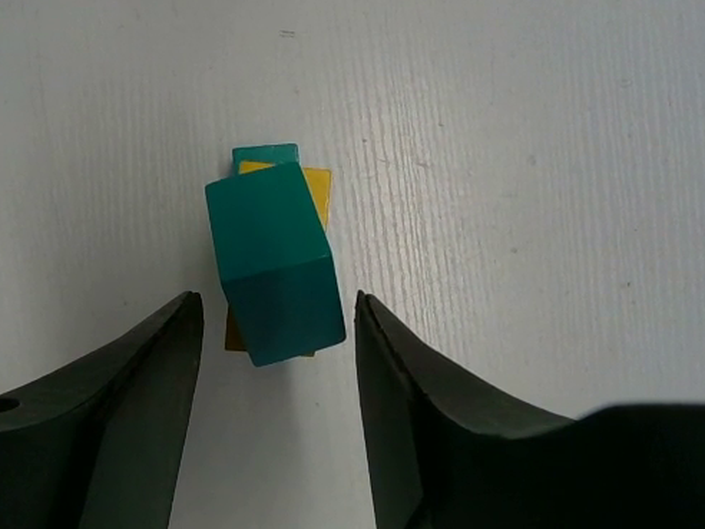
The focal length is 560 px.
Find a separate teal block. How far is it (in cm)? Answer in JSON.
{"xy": [274, 254], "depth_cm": 12.3}
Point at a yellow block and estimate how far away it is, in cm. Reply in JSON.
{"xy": [321, 179], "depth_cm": 15.4}
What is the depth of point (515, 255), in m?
0.25
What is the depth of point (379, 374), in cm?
10.5
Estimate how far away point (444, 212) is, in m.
0.25
